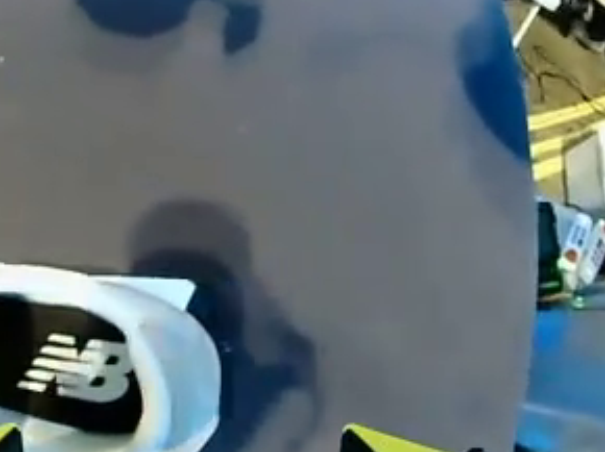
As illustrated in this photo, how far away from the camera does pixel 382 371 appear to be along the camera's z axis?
0.259m

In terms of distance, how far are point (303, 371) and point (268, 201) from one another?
3.97 inches

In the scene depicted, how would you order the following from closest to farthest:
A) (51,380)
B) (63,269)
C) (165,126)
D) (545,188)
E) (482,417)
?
(51,380)
(63,269)
(165,126)
(482,417)
(545,188)

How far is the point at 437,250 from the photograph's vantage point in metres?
0.285

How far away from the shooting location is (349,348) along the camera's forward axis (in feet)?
0.837

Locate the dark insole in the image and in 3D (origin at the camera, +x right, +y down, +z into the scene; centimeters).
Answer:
(59, 363), at (-10.6, 6.1, 16.7)

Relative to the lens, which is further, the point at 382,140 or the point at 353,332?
the point at 382,140

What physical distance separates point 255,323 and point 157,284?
0.194ft

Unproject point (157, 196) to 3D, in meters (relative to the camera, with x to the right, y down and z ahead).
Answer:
(-0.081, -0.017, 0.238)

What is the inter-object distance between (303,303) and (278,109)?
0.391 feet

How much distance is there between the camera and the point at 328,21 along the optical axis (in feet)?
0.974

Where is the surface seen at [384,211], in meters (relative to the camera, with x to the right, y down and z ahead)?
(0.053, -0.010, 0.278)

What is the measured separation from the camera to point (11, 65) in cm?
22.6

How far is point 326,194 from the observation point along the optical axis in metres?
0.268

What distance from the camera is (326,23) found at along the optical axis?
296 millimetres

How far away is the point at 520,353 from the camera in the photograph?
295mm

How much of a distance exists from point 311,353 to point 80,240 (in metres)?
0.147

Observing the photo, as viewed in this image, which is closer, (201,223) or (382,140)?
(201,223)
